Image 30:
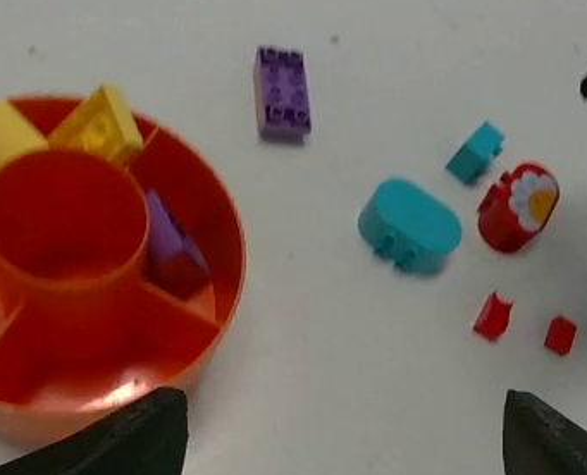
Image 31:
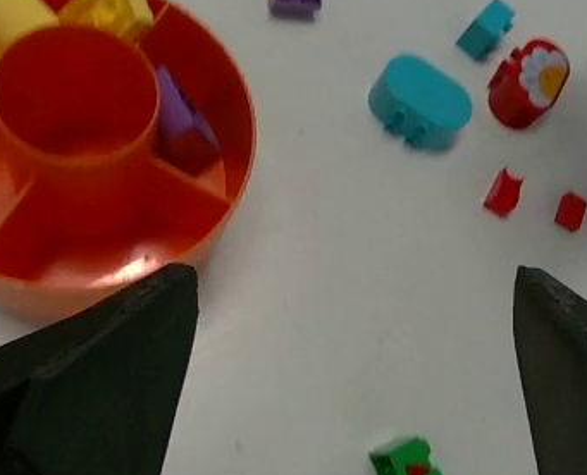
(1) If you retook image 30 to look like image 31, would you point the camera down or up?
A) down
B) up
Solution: A
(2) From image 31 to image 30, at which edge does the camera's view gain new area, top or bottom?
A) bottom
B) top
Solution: B
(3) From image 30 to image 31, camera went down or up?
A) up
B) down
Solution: B
